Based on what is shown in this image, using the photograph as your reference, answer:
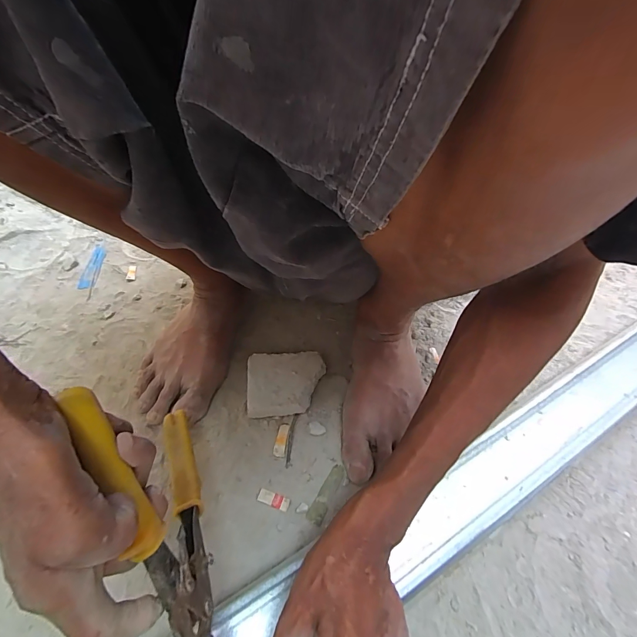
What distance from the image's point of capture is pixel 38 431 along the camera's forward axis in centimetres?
15.9

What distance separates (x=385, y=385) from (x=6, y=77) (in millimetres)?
357

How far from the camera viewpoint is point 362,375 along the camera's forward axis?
0.394 metres

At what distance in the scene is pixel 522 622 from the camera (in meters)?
0.294

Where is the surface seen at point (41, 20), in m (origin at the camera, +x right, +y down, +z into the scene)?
(-0.096, -0.104, 0.127)

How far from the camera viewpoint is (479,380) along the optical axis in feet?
0.872

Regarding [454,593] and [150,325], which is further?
[150,325]

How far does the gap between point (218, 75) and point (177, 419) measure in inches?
11.55

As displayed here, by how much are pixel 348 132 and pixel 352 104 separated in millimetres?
12

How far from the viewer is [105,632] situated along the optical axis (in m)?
0.180

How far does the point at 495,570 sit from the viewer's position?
0.317 meters

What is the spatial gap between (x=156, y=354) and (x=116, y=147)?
30.6 cm

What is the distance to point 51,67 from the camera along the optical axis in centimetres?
13.6

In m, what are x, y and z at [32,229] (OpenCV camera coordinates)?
(-0.454, -0.140, 0.577)

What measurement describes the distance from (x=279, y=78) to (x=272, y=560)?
0.350 m

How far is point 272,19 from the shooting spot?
0.357ft

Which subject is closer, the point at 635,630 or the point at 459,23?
the point at 459,23

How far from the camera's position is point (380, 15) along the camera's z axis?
0.319 ft

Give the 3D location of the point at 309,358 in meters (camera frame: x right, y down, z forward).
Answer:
(-0.010, 0.048, 0.430)

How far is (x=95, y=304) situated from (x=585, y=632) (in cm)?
63.4

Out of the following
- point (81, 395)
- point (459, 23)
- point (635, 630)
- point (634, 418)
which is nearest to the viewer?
point (459, 23)

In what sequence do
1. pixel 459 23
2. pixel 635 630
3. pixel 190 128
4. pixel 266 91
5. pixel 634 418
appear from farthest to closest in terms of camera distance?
pixel 634 418 → pixel 635 630 → pixel 190 128 → pixel 266 91 → pixel 459 23

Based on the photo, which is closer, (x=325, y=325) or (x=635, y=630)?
(x=635, y=630)
